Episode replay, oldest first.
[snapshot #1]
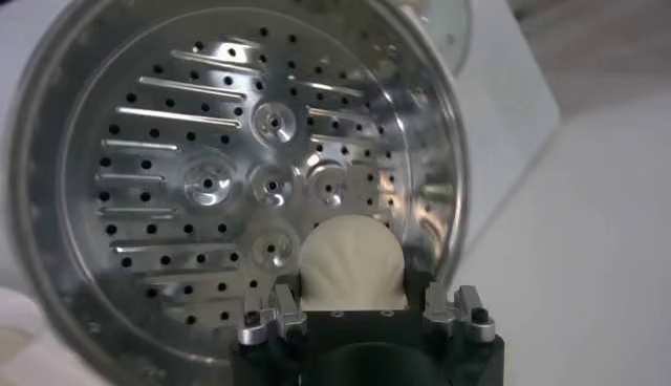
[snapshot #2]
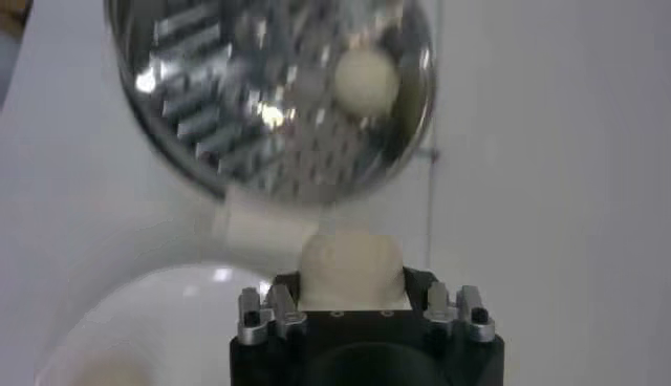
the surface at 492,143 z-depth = 0.556 m
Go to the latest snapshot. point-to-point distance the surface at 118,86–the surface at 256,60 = 0.209 m
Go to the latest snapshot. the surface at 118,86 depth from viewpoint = 0.435 m
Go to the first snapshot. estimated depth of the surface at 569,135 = 0.667 m
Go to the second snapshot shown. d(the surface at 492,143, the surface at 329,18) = 0.326 m
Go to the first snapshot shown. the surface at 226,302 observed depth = 0.268 m
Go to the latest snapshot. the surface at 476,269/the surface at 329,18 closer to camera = the surface at 329,18
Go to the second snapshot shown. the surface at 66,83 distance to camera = 0.411 m
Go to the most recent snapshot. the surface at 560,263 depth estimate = 0.507 m
